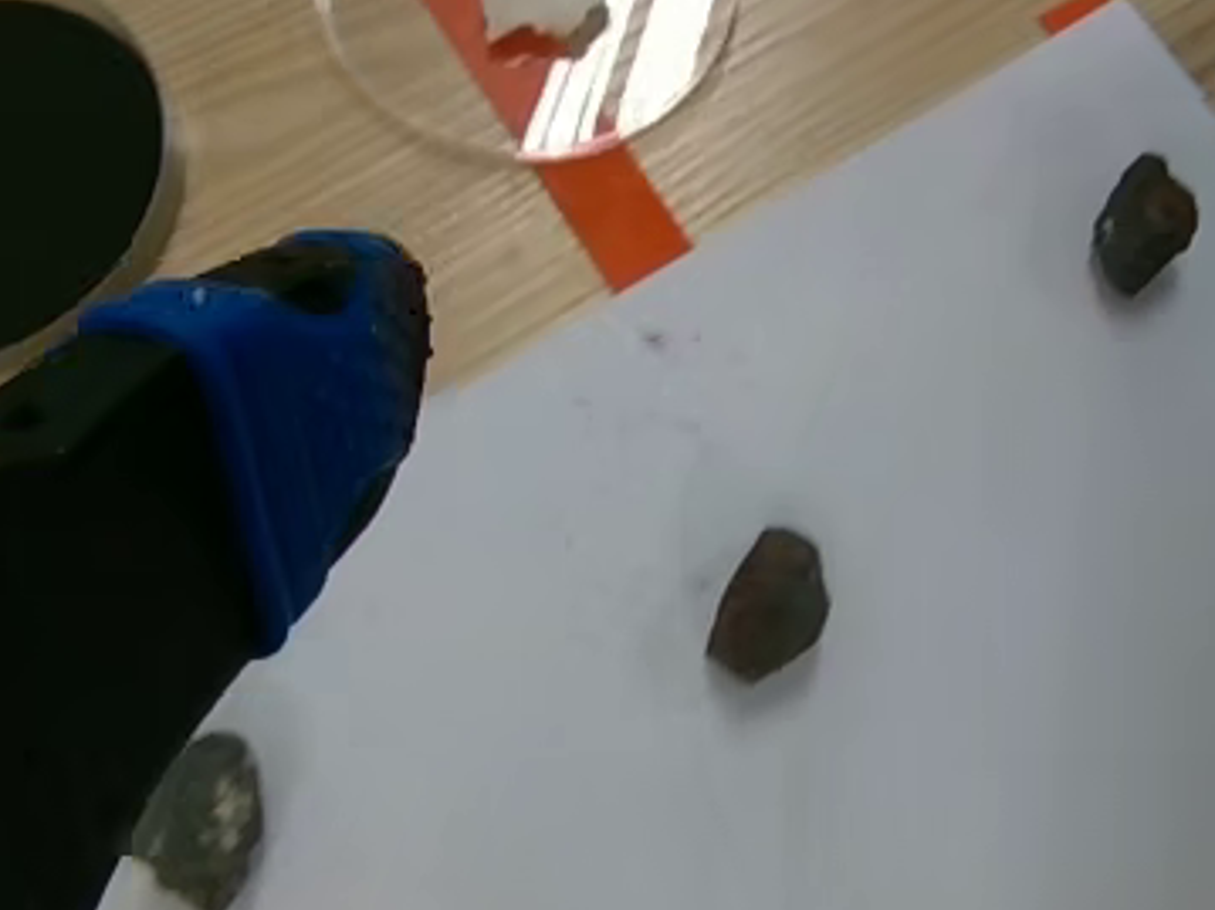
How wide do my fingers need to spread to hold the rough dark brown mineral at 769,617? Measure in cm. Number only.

1.9

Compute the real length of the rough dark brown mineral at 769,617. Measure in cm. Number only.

2.7

